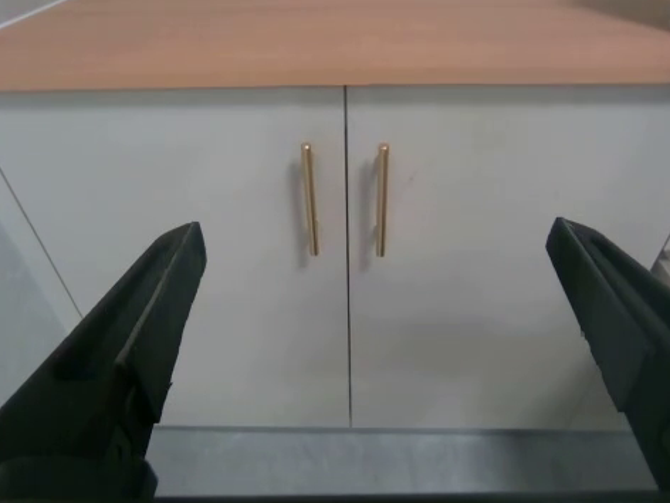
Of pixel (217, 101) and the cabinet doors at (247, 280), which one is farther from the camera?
cabinet doors at (247, 280)

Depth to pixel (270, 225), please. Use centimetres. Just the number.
59.2

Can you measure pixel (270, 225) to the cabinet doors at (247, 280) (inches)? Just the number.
4.2

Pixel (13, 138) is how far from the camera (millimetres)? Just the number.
526

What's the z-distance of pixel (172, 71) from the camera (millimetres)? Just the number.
460

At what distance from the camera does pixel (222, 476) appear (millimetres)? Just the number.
979

